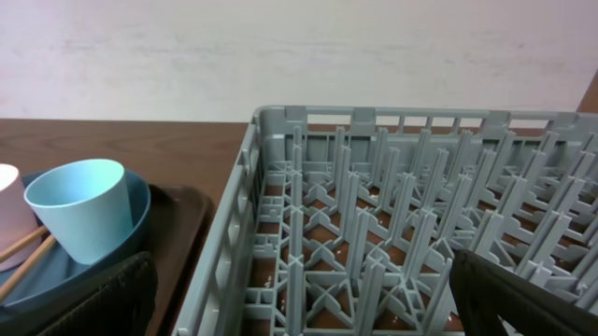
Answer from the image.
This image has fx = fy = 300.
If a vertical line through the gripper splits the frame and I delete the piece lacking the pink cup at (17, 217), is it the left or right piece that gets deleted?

Right.

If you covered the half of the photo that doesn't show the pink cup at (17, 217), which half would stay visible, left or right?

Left.

